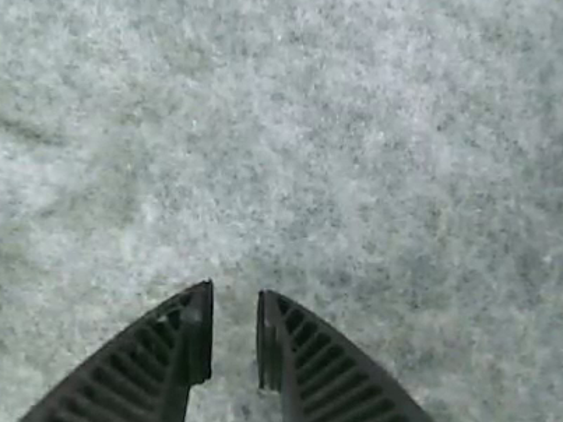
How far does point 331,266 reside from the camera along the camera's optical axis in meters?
0.141

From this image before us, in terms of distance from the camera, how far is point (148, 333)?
109 mm

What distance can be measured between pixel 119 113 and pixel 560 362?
114mm

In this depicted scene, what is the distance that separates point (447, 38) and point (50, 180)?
3.80 inches

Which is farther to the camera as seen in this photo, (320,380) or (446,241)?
(446,241)

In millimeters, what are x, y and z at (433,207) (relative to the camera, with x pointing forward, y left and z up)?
(143, -35, 1)

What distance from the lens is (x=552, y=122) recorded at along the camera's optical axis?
146mm

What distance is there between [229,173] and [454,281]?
0.056 meters

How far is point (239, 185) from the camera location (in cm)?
14.3

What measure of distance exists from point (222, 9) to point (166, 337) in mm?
78

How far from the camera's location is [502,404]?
0.139 metres

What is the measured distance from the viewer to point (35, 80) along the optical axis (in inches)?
5.66

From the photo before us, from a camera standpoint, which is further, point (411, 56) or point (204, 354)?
point (411, 56)

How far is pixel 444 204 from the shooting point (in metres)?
0.143

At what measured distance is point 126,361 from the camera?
0.332 feet

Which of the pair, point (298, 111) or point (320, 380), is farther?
point (298, 111)

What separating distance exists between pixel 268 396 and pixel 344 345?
3.5cm

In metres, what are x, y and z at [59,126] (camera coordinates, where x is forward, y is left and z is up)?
(0.143, 0.050, 0.019)

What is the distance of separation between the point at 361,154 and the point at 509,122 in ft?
0.115

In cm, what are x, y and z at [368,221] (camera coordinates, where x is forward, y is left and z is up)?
(14.2, -2.0, -0.2)

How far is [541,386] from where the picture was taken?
0.140m
